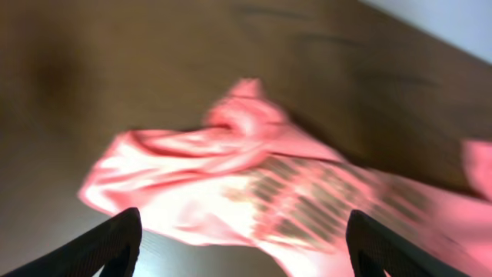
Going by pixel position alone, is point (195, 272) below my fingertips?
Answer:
yes
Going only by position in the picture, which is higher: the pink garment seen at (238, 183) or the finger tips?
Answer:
the pink garment seen at (238, 183)
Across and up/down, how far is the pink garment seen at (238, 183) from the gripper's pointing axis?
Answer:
1 cm left and 11 cm down
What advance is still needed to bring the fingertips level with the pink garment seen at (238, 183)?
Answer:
19 cm
